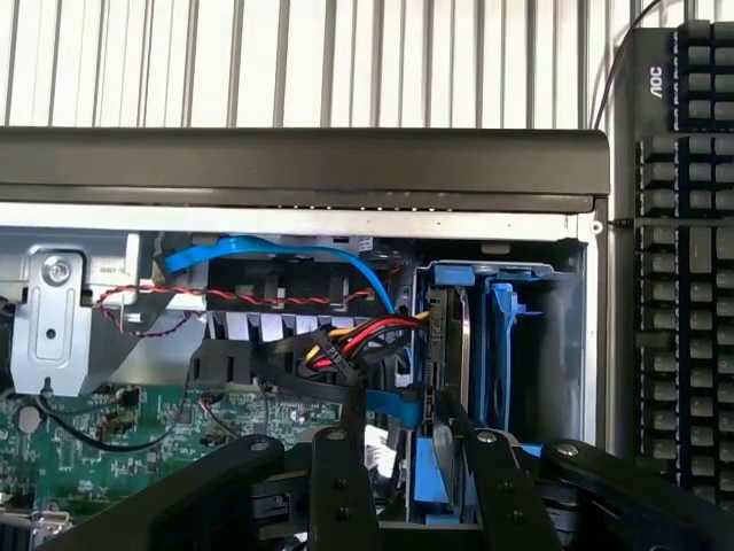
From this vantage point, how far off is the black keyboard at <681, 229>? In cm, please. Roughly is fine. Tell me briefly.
Somewhere near 31 cm.
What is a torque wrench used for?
It is used to tighten a bolt or nut to a set torque.
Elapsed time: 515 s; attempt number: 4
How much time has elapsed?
The elapsed time is 515 s.
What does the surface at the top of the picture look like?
Pale and ridged, with dark stripes
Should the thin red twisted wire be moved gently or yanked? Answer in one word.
Gently
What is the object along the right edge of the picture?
A black keyboard
